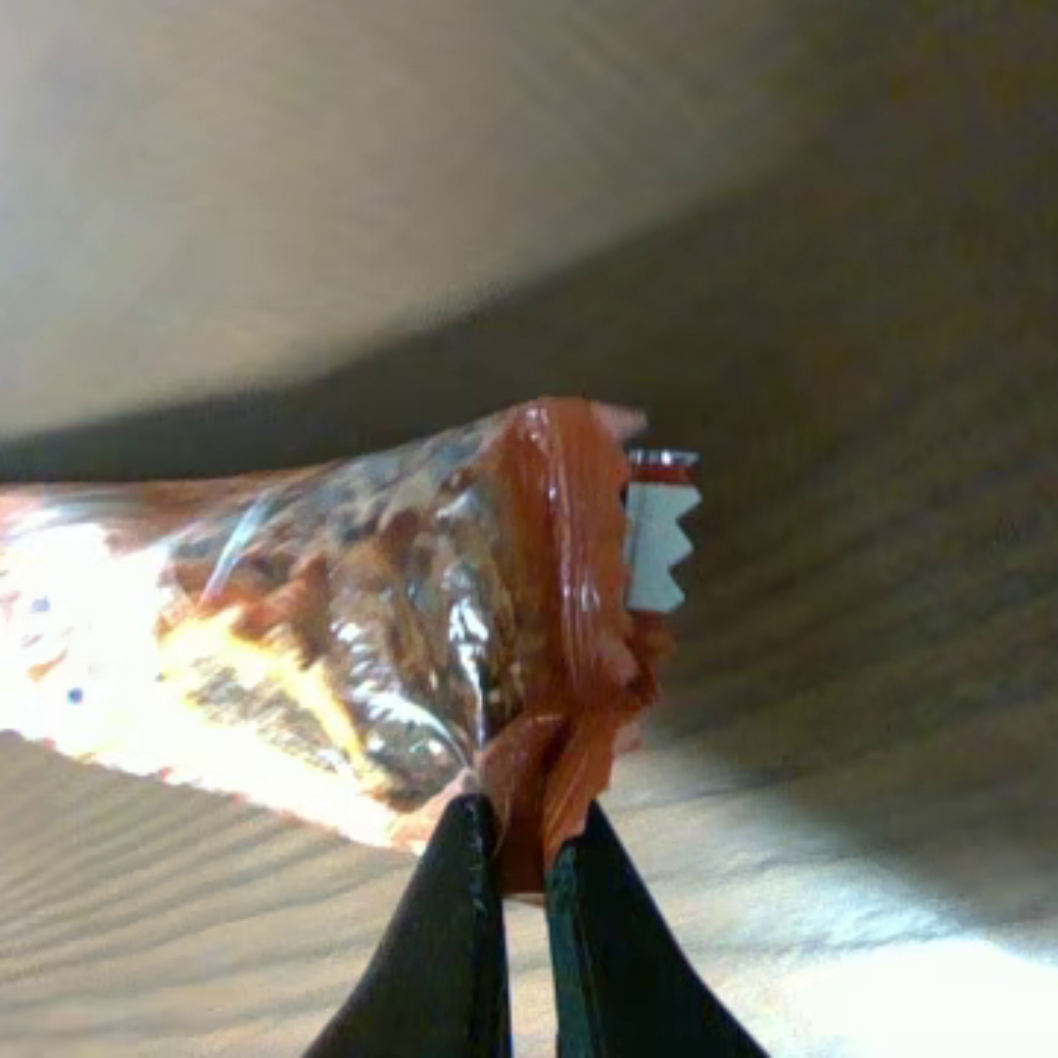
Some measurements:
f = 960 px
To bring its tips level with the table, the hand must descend 2.3 centimeters.
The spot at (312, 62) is 0.0 centimeters above the table.
